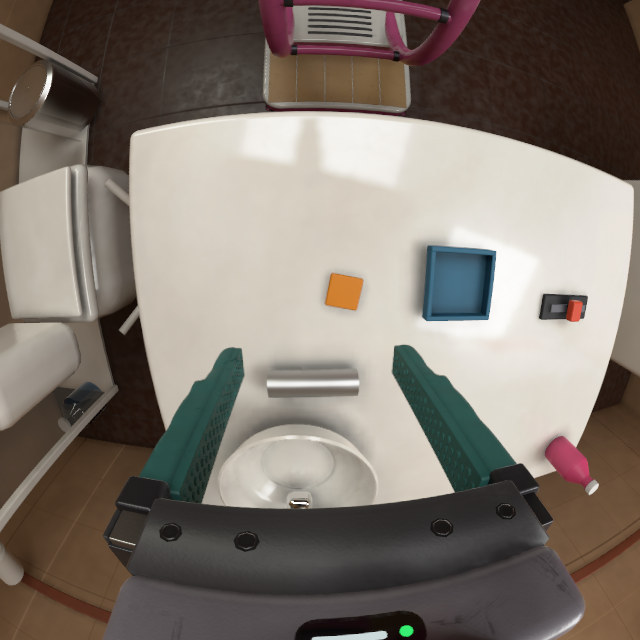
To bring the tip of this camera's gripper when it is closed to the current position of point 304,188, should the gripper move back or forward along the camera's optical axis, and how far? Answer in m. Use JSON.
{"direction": "forward", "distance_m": 0.254}

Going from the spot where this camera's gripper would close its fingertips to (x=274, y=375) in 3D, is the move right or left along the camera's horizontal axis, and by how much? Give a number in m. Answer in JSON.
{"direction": "left", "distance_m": 0.069}

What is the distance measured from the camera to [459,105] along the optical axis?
1012 mm

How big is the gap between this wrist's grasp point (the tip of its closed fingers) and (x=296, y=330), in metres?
0.32

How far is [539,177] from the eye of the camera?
0.42 m

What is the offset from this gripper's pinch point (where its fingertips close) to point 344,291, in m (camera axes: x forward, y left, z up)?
(0.295, -0.037, 0.064)

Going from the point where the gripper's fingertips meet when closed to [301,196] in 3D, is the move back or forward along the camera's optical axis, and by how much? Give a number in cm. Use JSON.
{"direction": "forward", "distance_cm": 25.7}

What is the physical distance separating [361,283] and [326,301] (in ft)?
0.19

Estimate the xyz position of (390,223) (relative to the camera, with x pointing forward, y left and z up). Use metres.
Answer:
(0.441, -0.104, 0.142)

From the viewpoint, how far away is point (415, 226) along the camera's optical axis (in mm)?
444

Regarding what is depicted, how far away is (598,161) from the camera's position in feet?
3.51

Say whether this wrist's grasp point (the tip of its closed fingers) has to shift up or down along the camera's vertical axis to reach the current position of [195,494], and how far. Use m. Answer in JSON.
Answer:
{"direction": "down", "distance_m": 0.029}

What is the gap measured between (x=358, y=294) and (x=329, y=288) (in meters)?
0.04

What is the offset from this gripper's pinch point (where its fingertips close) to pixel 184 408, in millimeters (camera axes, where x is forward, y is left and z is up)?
(-62, 49, -10)

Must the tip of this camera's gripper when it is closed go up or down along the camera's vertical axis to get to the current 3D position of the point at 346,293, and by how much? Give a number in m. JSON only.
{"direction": "up", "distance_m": 0.061}

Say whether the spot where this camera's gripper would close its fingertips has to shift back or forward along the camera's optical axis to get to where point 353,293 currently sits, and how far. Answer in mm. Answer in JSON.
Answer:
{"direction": "forward", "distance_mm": 296}

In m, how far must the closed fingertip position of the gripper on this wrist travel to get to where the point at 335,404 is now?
0.38

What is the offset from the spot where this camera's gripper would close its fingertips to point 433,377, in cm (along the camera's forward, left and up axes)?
(-3.9, -4.9, -0.3)

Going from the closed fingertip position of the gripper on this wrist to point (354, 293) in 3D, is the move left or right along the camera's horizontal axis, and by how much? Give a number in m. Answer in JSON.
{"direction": "right", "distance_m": 0.052}

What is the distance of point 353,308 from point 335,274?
5.9cm
